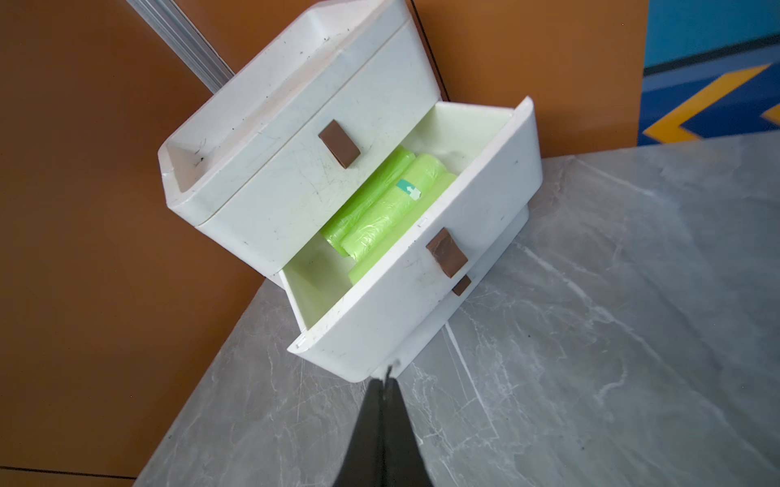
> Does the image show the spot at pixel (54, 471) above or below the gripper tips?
Below.
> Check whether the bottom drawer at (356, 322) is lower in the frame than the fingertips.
Nope.
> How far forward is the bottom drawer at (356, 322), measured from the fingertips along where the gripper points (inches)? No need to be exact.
4 in.
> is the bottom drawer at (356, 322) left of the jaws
Yep.
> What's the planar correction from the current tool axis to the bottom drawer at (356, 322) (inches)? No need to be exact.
1 in left, 2 in down.
